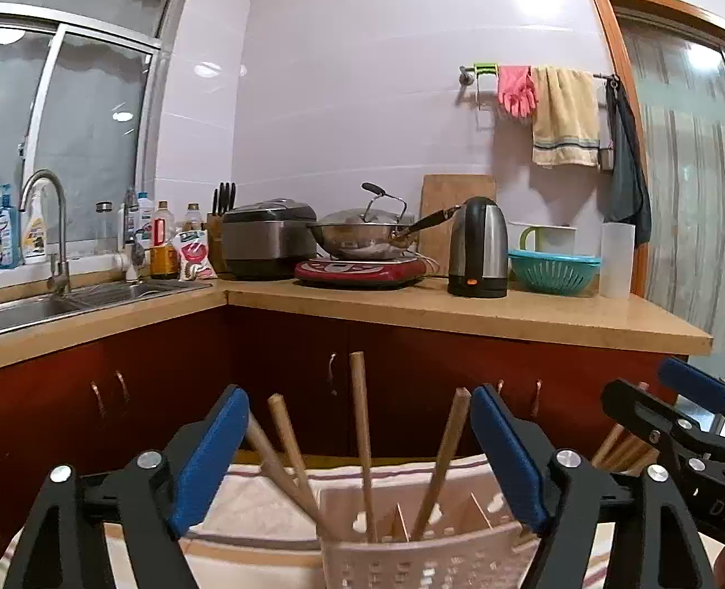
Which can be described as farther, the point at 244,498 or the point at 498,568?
the point at 244,498

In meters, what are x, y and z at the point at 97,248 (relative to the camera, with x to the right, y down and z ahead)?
(-1.008, -0.182, 1.015)

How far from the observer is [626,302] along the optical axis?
2.381 ft

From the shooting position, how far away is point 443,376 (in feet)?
2.108

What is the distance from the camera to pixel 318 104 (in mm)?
1294

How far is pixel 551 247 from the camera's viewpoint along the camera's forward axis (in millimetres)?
850

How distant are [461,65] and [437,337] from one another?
1035 mm

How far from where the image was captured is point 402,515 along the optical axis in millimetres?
224

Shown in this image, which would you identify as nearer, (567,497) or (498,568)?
(567,497)

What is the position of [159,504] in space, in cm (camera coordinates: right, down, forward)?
(-4.9, 5.1, 6.1)

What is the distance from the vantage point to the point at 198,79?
1229 mm

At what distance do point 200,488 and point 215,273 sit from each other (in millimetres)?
1096

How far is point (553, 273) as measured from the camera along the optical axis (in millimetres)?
789

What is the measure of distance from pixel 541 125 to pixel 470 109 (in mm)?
272

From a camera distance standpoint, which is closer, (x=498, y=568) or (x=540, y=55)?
(x=498, y=568)

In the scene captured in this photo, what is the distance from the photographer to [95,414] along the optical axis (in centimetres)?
49.4

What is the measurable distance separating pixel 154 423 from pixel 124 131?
123.7 centimetres

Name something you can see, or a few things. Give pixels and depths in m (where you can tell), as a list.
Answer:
- utensil basket (427, 559): 0.175 m
- chopsticks (363, 443)
